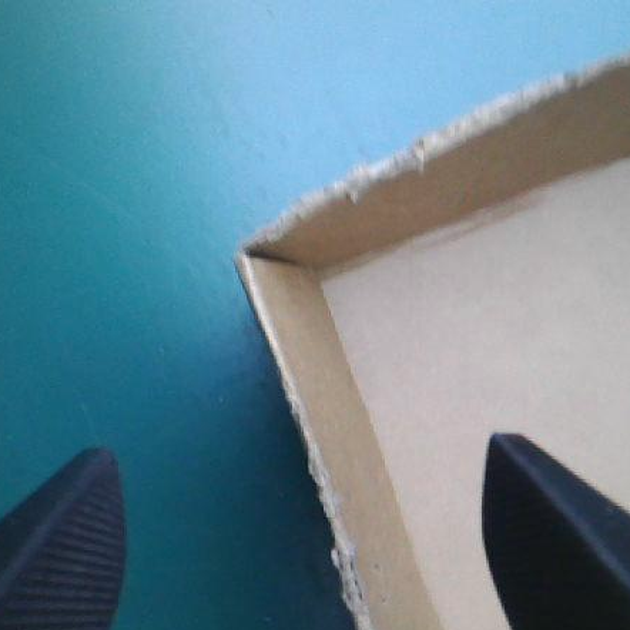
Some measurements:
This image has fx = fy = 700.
1. From the tips of the fingers, how far forward along the approach axis is the tray near (556, 312)? I need it in meters.
approx. 0.178 m
2. Which way should the end effector shift to line up with the tray near (556, 312), left or right?
right
3. Exercise: find the lateral displacement from the fingertips to the teal-green cover near (14, 214). I need it in meters.
0.121 m left
4. distance camera the teal-green cover near (14, 214)
I need it in meters.
approx. 0.305 m
